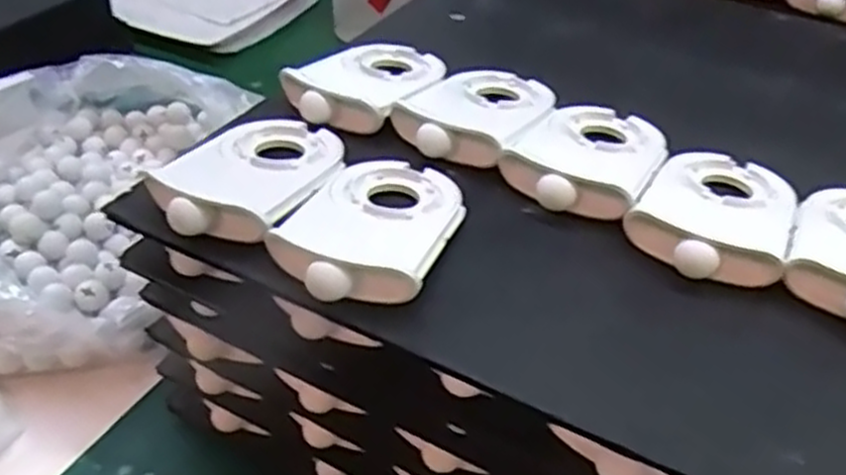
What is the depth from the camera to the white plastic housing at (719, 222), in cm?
32.1
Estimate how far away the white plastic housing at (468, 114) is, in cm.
37.2
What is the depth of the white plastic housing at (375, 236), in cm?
30.4
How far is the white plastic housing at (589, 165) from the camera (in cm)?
34.7
